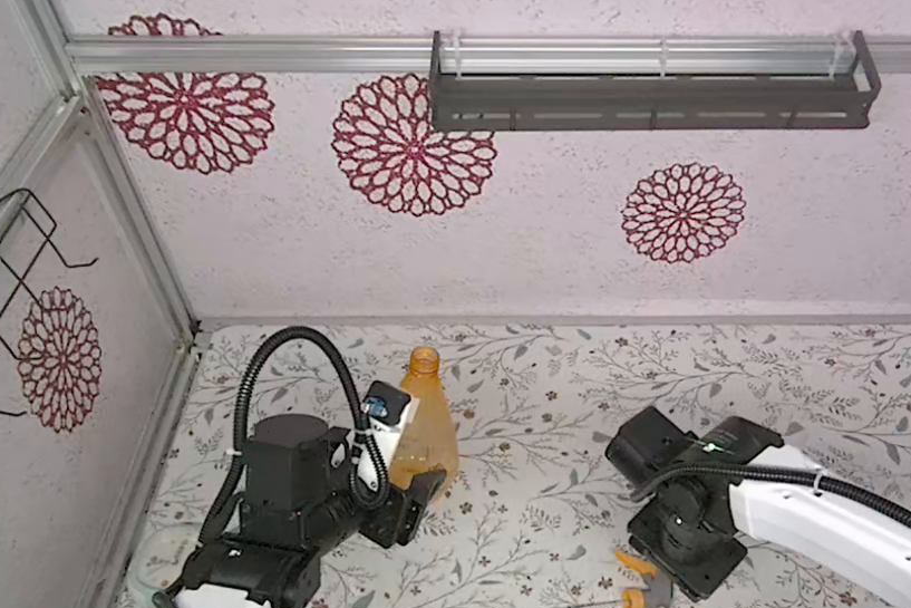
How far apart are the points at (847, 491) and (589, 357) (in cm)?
65.1
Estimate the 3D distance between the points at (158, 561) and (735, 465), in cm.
69.0
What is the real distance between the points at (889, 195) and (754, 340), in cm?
26.5
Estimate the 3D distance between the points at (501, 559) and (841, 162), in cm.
67.5
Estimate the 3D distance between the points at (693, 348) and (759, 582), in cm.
37.9
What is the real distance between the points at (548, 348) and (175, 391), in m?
0.545
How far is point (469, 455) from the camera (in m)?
1.090
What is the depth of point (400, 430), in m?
0.734
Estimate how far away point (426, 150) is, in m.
1.064
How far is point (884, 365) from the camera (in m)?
1.192
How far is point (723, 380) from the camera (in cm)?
117.2
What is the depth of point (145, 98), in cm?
100.1
